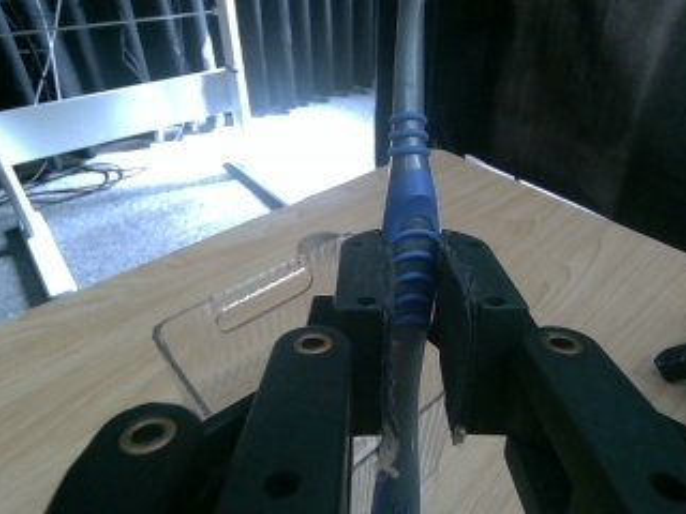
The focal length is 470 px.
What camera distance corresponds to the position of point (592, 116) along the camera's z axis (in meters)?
1.237

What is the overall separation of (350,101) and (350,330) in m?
2.471

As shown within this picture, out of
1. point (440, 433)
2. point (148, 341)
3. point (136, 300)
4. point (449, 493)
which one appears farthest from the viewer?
point (136, 300)

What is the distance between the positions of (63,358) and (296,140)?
1787mm

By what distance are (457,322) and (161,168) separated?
6.187 feet

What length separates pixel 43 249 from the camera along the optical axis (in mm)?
1372

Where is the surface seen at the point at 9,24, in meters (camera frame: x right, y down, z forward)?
(-1.047, -0.733, 1.512)

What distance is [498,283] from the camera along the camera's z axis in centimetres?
8.3

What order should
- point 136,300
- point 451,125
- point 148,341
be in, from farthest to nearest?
point 451,125
point 136,300
point 148,341

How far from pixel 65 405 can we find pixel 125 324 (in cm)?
7.2

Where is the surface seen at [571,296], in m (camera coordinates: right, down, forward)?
(0.190, 0.033, 0.376)

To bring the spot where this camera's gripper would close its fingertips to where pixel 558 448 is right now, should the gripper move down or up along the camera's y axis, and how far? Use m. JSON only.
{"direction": "down", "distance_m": 0.017}

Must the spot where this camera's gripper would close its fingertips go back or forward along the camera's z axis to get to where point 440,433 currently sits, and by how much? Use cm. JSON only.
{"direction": "forward", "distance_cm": 11.4}

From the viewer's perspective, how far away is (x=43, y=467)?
0.269 meters

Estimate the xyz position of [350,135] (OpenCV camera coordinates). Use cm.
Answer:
(3.6, -53.5, 206.0)

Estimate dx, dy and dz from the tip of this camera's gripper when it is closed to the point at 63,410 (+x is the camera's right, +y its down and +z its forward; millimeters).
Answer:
(-190, 88, 186)

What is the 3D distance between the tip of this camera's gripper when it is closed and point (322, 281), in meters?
0.138

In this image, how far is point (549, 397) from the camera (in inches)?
2.42

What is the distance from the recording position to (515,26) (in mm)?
1318

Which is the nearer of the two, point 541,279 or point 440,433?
point 440,433

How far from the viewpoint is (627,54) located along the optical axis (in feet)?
3.631

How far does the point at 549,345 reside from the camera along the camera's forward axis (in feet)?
0.232

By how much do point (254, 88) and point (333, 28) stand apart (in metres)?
0.520

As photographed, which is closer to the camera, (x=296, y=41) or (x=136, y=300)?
(x=136, y=300)

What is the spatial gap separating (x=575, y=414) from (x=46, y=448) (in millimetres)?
313

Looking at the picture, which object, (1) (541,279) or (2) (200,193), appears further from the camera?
(2) (200,193)

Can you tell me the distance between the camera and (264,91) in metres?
2.271
